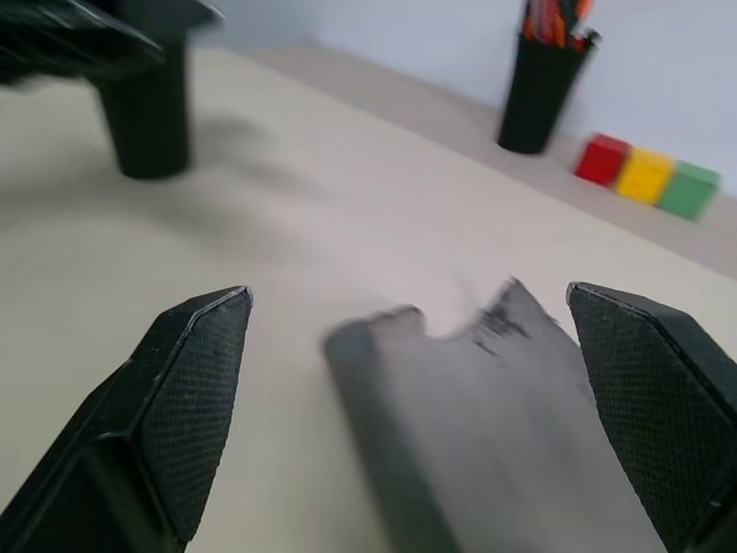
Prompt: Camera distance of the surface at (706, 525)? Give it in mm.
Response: It's 62mm away.

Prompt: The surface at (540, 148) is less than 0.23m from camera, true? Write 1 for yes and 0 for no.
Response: 0

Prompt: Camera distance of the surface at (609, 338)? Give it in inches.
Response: The depth is 3.3in.

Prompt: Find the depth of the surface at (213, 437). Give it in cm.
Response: The surface at (213, 437) sits about 7.7cm away.

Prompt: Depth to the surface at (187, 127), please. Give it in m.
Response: Somewhere near 0.364m.

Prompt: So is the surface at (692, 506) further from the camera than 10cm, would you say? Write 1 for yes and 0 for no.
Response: 0

